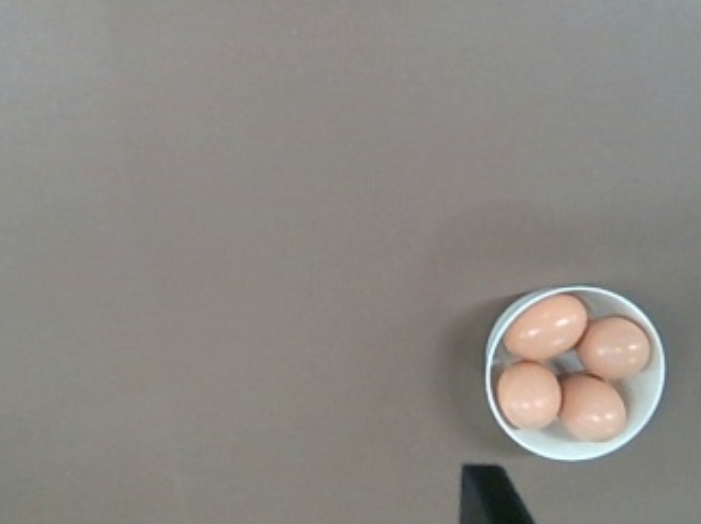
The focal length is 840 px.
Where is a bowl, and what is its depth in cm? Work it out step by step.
Pixel: (553, 443)
Endpoints: (484, 373), (665, 373)
Apparent span = 665 - 484 = 181 px
Real span ~ 11.6 cm
Distance = focal length * real span / apparent span = 840 * 11.6 / 181 = 53.8 cm
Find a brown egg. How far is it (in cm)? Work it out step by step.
Pixel: (613, 348)
Endpoints: (583, 337), (648, 359)
Apparent span = sqrt((648 - 583)**2 + (359 - 337)**2) = 69 px
Real span ~ 4.2 cm
Distance = focal length * real span / apparent span = 840 * 4.2 / 69 = 51.1 cm
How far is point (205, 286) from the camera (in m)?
0.581
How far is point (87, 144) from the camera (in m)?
0.570
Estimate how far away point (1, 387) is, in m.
0.589
